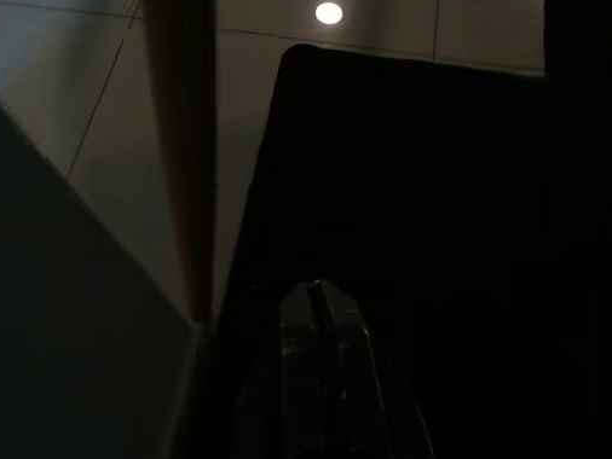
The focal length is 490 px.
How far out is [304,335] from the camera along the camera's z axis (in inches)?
3.33

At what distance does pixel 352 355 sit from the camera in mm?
82

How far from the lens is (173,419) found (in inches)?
22.96

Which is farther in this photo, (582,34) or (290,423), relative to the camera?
(582,34)

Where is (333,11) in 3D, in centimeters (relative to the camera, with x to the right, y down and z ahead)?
(5.2, -42.5, 97.0)

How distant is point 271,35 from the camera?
3.077 feet

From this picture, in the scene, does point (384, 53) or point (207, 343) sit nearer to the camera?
point (207, 343)

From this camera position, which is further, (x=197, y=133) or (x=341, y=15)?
(x=341, y=15)

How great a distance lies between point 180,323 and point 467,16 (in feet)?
2.66

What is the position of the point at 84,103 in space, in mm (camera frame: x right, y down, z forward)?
(-396, -226, 864)

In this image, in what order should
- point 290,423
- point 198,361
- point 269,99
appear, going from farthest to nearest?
point 269,99, point 198,361, point 290,423

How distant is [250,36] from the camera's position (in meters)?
0.94

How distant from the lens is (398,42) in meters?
0.94

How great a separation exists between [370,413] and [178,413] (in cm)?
58.3

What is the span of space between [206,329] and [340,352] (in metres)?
0.62

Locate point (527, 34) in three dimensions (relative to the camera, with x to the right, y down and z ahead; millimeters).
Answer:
(421, -371, 963)

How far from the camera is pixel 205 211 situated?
469 millimetres

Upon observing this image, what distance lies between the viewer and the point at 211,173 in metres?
0.44

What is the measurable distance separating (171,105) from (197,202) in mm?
105

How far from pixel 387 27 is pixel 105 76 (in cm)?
53.6

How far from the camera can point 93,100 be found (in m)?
0.87

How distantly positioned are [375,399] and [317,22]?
978 mm

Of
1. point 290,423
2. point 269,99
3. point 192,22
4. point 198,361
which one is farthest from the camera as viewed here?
point 269,99
